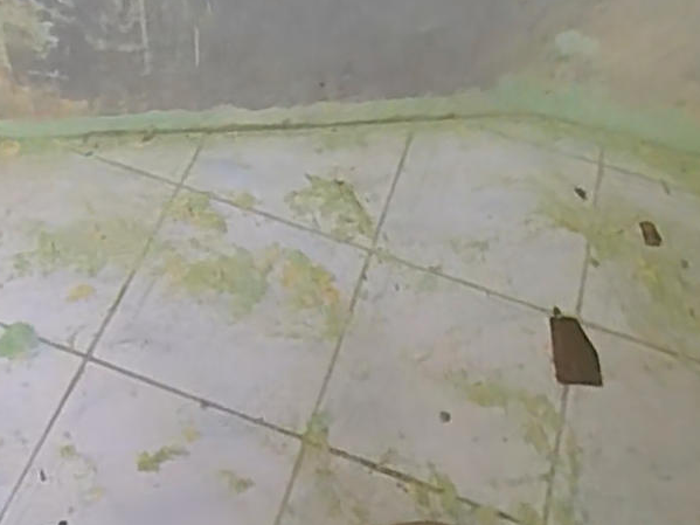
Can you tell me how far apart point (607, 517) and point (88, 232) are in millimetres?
771

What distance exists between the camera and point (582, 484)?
3.567 feet

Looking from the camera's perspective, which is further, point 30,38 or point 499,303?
point 499,303

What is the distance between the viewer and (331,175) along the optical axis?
50.95 inches

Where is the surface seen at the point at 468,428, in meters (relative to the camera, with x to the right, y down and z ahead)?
(0.147, 0.209, 1.105)

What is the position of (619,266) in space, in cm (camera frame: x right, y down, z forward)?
(40.0, 0.2, 129.9)

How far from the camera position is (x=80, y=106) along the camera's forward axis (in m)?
1.216

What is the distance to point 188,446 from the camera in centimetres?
104.2

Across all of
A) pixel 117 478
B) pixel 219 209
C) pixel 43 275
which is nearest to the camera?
pixel 117 478

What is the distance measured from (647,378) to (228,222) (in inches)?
24.27

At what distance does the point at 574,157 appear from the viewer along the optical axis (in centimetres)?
140.7

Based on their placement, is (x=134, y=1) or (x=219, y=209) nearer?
(x=134, y=1)

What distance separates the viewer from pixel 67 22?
42.30 inches

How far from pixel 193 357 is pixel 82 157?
0.377 metres

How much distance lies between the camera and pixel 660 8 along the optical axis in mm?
1239

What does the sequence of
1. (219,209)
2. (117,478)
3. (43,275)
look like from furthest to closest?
(219,209)
(43,275)
(117,478)

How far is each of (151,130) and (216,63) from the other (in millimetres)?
167

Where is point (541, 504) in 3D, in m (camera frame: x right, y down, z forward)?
(0.228, 0.290, 1.068)

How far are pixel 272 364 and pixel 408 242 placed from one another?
281 millimetres

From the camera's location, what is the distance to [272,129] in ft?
4.321

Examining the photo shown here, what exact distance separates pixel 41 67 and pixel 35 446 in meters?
0.520

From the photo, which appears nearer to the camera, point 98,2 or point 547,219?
point 98,2

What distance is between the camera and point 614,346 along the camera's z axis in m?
1.208
